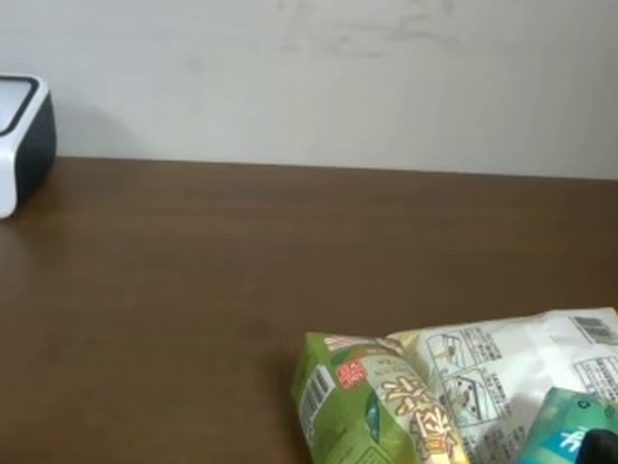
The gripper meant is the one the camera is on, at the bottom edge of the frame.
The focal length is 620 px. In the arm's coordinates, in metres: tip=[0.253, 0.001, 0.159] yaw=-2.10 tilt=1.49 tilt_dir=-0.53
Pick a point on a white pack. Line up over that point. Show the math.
White pack: at (523, 365)
Where the gripper would land: below the image
Gap right in the image ~ 0.125 m
Gap up in the image ~ 0.167 m
Image right, in the arm's axes = (cos(yaw), sin(yaw)) = (cos(-2.10), sin(-2.10)) = (-0.505, -0.863)
Image up, in the arm's axes = (-sin(yaw), cos(yaw)) = (0.863, -0.505)
Move = gap right * image right + gap up * image up = 0.125 * (-0.505, -0.863) + 0.167 * (0.863, -0.505) = (0.081, -0.192) m
Target = tip + move = (0.253, 0.001) + (0.081, -0.192) = (0.334, -0.191) m
Length of the move = sqrt(0.081**2 + (-0.192)**2) = 0.208 m
Lined up already (within 0.02 m)? 0.208 >= 0.02, so no
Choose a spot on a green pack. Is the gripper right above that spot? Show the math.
Green pack: at (374, 453)
Where the gripper would land: below the image
Gap right in the image ~ 0.046 m
Gap up in the image ~ 0.115 m
Image right, in the arm's axes = (cos(yaw), sin(yaw)) = (cos(-2.10), sin(-2.10)) = (-0.505, -0.863)
Image up, in the arm's axes = (-sin(yaw), cos(yaw)) = (0.863, -0.505)
Move = gap right * image right + gap up * image up = 0.046 * (-0.505, -0.863) + 0.115 * (0.863, -0.505) = (0.076, -0.098) m
Target = tip + move = (0.253, 0.001) + (0.076, -0.098) = (0.329, -0.097) m
Length of the move = sqrt(0.076**2 + (-0.098)**2) = 0.124 m
Lined up (within 0.02 m)? 0.124 >= 0.02, so no
